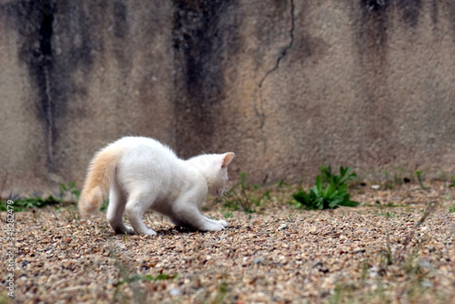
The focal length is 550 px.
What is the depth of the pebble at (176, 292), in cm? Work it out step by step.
Edge pixels: (169, 293), (181, 290)
True size ≈ 4.8 cm
Size in the image = √((181 − 169)² + (293 − 290)²) = 12 px
Depth = focal length × true size ÷ size in the image = 550 × 4.8 ÷ 12 = 220.0 cm
